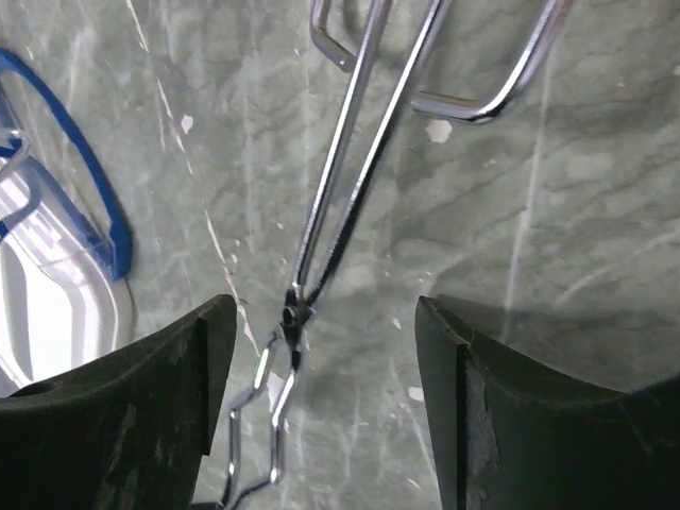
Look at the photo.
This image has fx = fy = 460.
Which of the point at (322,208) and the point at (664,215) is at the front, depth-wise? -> the point at (664,215)
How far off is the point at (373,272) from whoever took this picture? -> ~0.161 m
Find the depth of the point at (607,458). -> ~0.051 m
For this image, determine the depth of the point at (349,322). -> ~0.177 m
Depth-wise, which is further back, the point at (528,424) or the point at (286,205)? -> the point at (286,205)
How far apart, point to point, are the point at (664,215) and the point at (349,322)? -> ~0.107 m
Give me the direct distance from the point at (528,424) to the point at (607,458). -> ~0.013 m
